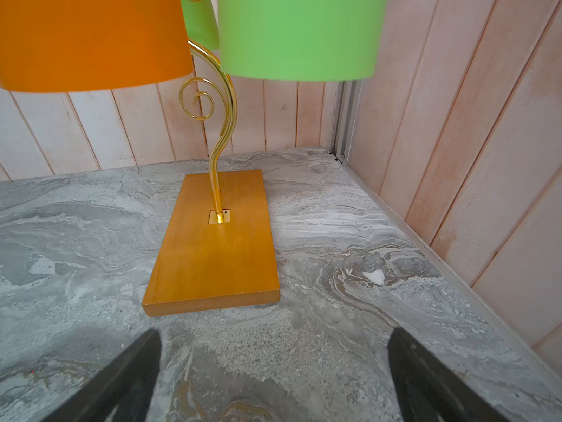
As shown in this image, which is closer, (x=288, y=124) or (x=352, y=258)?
(x=352, y=258)

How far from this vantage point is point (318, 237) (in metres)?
0.291

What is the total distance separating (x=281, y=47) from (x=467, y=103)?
28.6 cm

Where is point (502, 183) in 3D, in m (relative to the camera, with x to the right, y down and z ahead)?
(0.232, -0.027, 0.254)

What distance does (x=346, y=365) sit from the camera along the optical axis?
0.186 m

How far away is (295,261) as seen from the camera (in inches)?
10.34

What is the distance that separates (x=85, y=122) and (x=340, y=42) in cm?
47.6

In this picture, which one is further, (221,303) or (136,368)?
(221,303)

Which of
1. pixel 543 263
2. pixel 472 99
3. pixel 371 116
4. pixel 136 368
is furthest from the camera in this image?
pixel 371 116

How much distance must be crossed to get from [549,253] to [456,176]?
111 mm

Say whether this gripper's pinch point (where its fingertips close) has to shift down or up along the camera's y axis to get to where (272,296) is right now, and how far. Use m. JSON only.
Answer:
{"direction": "down", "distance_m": 0.024}

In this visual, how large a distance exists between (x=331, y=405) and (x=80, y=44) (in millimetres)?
227

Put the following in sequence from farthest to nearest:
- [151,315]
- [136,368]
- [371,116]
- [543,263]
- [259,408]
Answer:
[371,116] → [543,263] → [151,315] → [259,408] → [136,368]

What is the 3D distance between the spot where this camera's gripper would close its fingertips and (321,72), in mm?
106

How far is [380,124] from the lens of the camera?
420 mm

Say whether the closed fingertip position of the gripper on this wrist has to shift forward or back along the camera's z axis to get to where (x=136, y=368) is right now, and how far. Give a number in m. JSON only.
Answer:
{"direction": "back", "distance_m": 0.023}

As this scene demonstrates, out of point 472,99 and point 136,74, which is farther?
point 472,99

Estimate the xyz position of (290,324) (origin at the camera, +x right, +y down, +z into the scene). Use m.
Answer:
(0.008, 0.093, 0.209)

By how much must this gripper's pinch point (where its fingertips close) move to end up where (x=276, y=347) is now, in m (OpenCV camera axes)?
(0.000, 0.056, 0.100)

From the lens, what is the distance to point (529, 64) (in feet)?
0.725

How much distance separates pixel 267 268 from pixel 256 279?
16mm

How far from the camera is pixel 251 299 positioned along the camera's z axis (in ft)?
0.700

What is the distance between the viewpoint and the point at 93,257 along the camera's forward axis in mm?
262

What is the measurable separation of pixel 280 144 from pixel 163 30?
417 millimetres

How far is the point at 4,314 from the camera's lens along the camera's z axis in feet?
0.690

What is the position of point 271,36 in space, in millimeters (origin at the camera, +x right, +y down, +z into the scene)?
(-4, -66, 94)

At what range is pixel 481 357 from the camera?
7.62 inches
